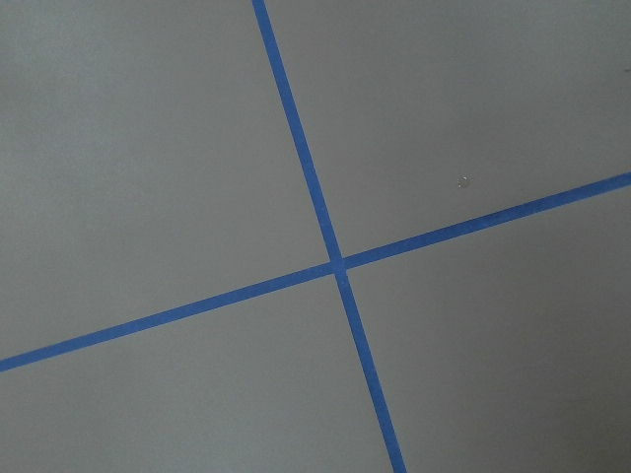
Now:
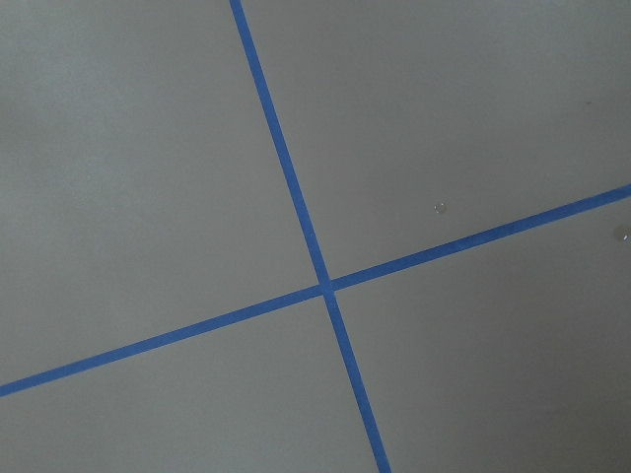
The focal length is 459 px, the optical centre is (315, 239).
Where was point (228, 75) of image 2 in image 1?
[234, 31]
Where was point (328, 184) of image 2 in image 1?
[342, 154]
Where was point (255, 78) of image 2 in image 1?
[264, 35]
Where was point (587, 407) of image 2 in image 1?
[612, 396]
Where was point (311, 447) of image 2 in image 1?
[318, 433]
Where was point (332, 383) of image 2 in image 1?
[342, 367]
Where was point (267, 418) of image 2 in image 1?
[273, 401]
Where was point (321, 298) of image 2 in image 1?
[332, 276]
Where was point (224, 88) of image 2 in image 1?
[229, 45]
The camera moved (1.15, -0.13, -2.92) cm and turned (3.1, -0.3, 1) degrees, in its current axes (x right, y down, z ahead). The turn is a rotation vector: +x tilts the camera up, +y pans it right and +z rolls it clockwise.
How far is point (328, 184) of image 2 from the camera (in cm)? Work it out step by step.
Match in image 1: (342, 154)
Lens distortion: small
Without the rotation = (342, 154) rotated by (-3.1, 0.3, -1) degrees = (343, 179)
Disparity in x = 343 − 328 = 15 px
Pixels from centre = 343 − 315 = 28 px
Depth = (focal length × move right − pixels from centre × move ahead) ÷ disparity = (459 × 1.15 − 28 × (-2.92)) ÷ 15 = (527.85 − (-81.76)) ÷ 15 = 609.61 ÷ 15 = 40.6 cm
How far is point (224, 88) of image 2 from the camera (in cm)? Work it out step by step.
Match in image 1: (229, 45)
Lens distortion: small
Without the rotation = (229, 45) rotated by (-3.1, 0.3, -1) degrees = (230, 75)
Disparity in y = 75 − 88 = -13 px
Pixels from centre = 75 − 239 = -164 px
Depth = (focal length × move down − pixels from centre × move ahead) ÷ disparity = (459 × (-0.13) − (-164) × (-2.92)) ÷ (-13) = (-59.67 − 478.88) ÷ (-13) = -538.55 ÷ (-13) = 41.4 cm
